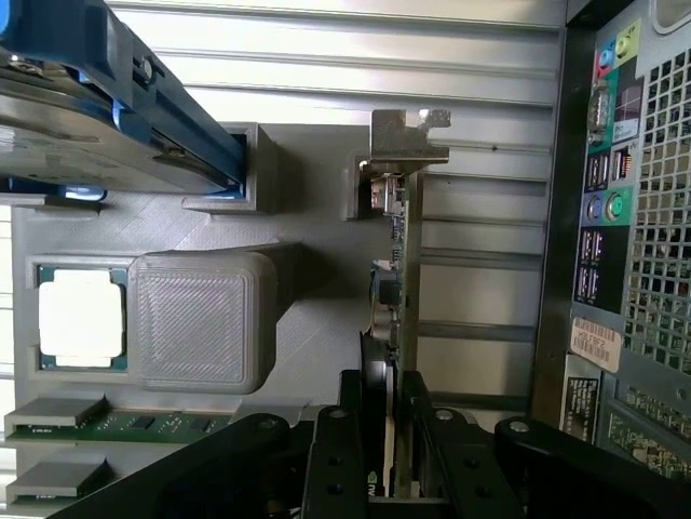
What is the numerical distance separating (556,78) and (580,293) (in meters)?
0.106

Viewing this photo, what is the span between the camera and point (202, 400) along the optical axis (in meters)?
0.229

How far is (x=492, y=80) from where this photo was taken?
0.224m

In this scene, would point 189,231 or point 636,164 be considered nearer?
point 636,164

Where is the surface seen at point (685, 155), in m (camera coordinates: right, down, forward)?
(0.118, -0.038, 0.145)

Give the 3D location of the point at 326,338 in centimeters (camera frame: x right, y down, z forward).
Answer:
(-1.0, 4.0, 22.6)

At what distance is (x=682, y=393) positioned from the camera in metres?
0.141

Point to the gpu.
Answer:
[396,269]

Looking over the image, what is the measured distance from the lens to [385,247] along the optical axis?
22.4 centimetres

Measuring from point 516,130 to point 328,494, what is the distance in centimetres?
21.1

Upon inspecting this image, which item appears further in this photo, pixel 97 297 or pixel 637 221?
pixel 97 297

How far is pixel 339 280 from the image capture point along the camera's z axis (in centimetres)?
22.5

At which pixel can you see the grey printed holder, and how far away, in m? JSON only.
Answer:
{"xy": [312, 205], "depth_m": 0.223}

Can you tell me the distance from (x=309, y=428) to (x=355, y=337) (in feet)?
0.392

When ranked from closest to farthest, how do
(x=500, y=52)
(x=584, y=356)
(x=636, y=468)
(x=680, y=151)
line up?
1. (x=636, y=468)
2. (x=680, y=151)
3. (x=584, y=356)
4. (x=500, y=52)

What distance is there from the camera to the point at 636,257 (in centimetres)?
16.7

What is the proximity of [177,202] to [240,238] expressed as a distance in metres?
0.038

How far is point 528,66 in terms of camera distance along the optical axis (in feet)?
0.732

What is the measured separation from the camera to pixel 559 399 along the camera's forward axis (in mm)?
216
